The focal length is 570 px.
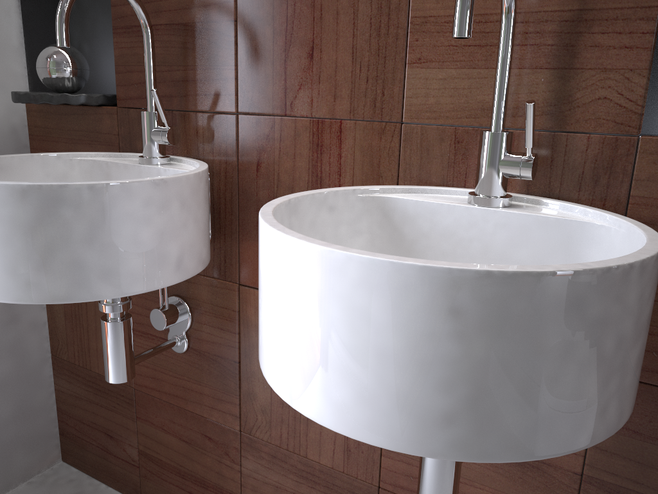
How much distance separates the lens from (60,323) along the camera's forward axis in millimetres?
1426

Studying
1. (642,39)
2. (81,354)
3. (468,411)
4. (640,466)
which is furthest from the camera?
(81,354)

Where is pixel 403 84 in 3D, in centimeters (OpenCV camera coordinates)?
(11, -24, 84)

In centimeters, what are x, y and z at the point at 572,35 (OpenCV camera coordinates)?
(30, -26, 71)

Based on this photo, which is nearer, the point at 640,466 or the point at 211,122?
the point at 640,466

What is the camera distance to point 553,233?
69 cm

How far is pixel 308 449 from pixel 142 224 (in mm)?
546

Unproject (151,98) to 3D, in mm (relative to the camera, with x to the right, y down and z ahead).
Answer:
(-322, -269, 1032)

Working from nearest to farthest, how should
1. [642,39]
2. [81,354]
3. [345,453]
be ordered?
1. [642,39]
2. [345,453]
3. [81,354]

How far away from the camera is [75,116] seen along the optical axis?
4.05ft

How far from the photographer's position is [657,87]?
0.78 metres

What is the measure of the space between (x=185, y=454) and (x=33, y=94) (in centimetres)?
82

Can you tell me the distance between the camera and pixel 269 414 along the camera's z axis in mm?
1117

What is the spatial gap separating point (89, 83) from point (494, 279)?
1.24 meters

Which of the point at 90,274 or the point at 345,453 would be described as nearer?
the point at 90,274

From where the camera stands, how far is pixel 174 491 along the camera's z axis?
133 centimetres

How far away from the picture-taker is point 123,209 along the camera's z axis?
788 mm

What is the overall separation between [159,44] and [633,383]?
0.95 metres

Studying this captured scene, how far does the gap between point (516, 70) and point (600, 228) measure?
0.24 meters

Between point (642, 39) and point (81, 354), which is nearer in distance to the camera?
point (642, 39)

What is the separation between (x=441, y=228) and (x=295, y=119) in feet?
1.08

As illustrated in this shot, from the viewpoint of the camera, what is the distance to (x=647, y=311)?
0.51 m

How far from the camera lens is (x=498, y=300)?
0.43m
